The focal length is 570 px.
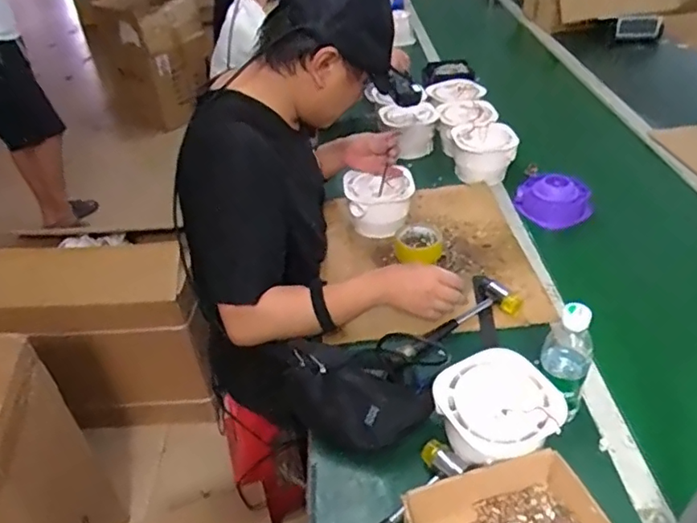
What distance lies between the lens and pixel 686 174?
1202 millimetres

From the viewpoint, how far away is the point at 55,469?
44.14 inches

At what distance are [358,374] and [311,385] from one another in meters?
0.065

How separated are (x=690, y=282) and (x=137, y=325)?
48.28 inches

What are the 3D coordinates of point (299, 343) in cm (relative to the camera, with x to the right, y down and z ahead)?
(-7.5, 12.7, 86.9)

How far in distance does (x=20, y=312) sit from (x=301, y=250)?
71.3 cm

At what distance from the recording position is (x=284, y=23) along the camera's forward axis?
32.83 inches

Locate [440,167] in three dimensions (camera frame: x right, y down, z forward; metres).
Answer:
(0.212, -0.214, 1.295)

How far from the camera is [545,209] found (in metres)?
1.137

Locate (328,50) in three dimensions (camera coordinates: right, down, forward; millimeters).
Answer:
(-29, -305, 817)

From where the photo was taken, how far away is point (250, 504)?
1047 mm

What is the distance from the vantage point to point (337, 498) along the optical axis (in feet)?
2.331

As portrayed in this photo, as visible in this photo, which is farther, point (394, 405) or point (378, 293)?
point (378, 293)

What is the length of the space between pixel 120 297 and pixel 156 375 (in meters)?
0.298

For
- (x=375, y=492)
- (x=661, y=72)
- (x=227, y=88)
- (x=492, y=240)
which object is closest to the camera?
(x=375, y=492)

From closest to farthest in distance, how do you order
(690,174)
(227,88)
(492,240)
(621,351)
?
(227,88)
(621,351)
(492,240)
(690,174)

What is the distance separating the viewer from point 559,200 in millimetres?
1131

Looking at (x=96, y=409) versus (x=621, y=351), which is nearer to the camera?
(x=621, y=351)

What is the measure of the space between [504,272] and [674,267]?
0.355 meters

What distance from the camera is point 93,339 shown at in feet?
4.733

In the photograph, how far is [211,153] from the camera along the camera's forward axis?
0.953 meters

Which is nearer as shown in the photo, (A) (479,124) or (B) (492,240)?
(B) (492,240)

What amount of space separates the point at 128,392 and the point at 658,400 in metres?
1.306
